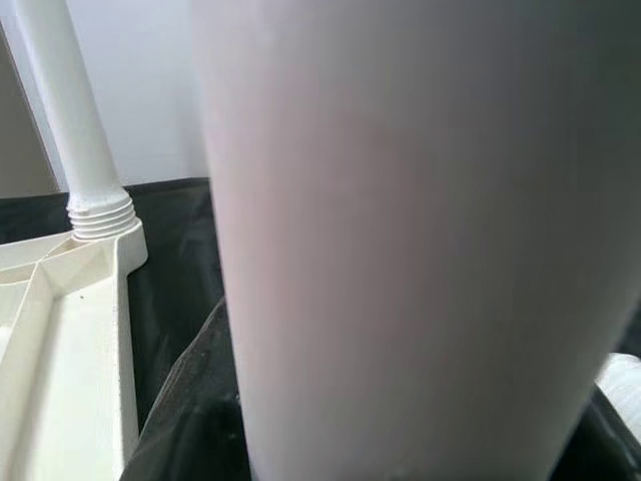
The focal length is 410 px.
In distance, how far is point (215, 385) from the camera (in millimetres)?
61

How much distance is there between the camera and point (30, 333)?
0.957 ft

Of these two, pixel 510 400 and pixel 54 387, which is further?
pixel 54 387

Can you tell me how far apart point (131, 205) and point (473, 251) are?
0.432m

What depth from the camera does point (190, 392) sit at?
0.197 feet

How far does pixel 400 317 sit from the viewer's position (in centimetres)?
5.0

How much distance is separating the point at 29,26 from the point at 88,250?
201 millimetres

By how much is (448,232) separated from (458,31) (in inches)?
0.81

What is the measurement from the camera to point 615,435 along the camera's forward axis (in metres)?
0.061

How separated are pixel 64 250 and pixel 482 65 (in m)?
0.443

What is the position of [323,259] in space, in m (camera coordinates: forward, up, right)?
(0.049, -0.003, 0.000)

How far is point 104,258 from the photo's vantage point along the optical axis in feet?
1.281

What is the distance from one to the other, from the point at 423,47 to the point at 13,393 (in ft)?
0.998

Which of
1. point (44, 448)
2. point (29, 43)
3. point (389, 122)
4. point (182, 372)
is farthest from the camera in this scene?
point (29, 43)

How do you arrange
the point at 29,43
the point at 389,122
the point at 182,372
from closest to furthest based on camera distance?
the point at 389,122
the point at 182,372
the point at 29,43

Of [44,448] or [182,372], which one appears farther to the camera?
[44,448]

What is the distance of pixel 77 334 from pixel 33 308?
0.040 meters

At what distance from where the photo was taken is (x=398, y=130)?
0.043m

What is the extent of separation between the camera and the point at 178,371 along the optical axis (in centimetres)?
6.5

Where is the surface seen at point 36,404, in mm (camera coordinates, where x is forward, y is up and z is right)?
(246, -103, -173)

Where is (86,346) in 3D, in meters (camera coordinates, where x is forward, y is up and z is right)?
(0.297, -0.082, -0.172)

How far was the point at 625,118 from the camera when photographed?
0.138ft

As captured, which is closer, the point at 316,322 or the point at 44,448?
the point at 316,322
